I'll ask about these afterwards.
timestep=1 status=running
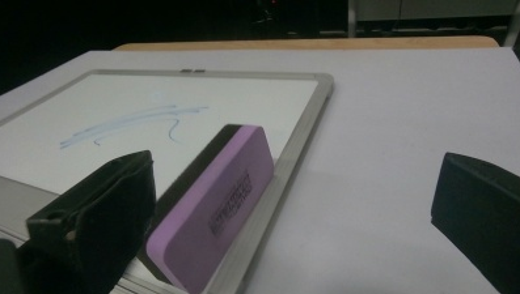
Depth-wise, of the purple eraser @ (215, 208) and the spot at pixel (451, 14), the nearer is the purple eraser @ (215, 208).
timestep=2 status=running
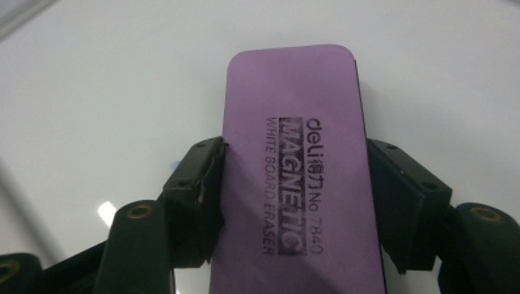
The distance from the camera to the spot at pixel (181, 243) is 7.1 cm.
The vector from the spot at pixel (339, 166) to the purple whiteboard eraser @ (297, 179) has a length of 1.3 cm.
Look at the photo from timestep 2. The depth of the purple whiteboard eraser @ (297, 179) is 8.2 cm.
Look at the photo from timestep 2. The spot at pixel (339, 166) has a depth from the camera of 8.1 cm.
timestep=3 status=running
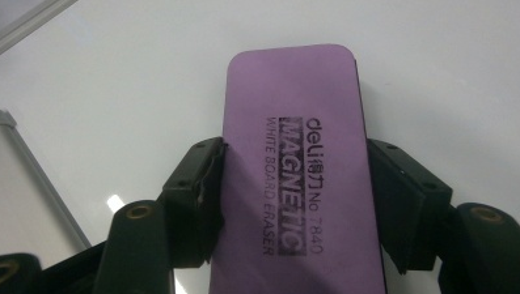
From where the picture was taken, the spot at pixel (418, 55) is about 13.6 cm away.
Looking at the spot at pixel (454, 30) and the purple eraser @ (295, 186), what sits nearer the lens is the purple eraser @ (295, 186).
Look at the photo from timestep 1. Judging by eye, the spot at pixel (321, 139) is 26.9 cm from the camera.
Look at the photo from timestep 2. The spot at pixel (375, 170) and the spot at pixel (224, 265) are 5.0 cm apart.
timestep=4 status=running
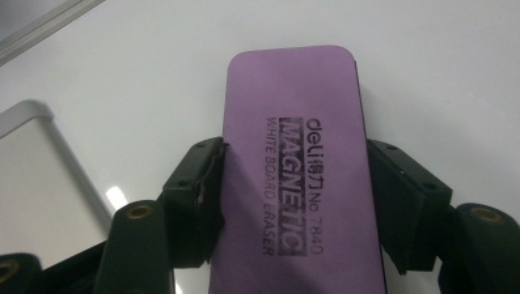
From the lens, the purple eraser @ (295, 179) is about 8.2 cm away.
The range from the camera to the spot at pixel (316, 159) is 8.3 cm.
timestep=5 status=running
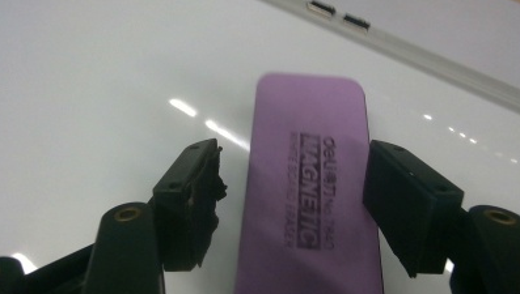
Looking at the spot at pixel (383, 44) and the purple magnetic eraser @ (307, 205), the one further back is the spot at pixel (383, 44).
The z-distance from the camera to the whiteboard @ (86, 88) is 16.3 cm.
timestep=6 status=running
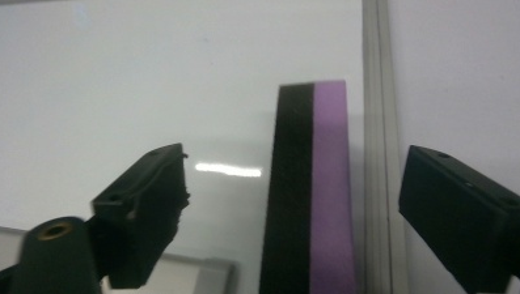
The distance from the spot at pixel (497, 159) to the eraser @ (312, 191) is 11.6 cm.
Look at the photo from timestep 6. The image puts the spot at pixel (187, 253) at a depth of 14.7 cm.
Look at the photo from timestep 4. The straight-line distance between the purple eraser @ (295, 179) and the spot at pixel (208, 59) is 10.1 cm.
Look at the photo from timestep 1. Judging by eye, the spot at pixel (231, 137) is 20.0 cm from the camera.
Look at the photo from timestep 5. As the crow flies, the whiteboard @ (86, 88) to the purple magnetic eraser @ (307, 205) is 14.4 cm.
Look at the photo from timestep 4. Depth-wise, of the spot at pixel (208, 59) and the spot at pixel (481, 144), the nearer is the spot at pixel (481, 144).
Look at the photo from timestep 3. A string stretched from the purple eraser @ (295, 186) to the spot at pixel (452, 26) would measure 12.6 cm.
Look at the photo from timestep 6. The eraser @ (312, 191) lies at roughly 9.8 cm from the camera.
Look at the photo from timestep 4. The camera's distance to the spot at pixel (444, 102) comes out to 12.9 cm.
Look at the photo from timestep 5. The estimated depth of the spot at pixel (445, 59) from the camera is 17.6 cm.
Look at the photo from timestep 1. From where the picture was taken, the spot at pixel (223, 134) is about 20.7 cm away.
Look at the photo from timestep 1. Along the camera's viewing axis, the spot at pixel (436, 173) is 21.5 cm out.
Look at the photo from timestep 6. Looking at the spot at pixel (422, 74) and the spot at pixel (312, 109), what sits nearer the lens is the spot at pixel (312, 109).
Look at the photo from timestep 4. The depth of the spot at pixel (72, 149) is 14.3 cm.
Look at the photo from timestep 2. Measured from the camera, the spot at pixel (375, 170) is 8.0 cm away.
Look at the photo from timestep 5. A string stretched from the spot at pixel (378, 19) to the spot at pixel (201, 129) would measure 15.1 cm.
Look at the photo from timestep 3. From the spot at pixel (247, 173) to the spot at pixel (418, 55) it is 10.9 cm.
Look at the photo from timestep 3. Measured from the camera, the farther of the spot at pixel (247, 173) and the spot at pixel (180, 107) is the spot at pixel (180, 107).
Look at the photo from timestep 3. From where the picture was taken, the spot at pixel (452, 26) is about 13.9 cm away.
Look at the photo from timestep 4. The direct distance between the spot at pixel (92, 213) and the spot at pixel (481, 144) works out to 17.0 cm.
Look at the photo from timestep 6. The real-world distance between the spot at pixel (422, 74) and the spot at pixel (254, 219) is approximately 14.0 cm.
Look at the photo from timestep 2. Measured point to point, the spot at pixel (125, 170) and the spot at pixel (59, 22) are 12.2 cm apart.
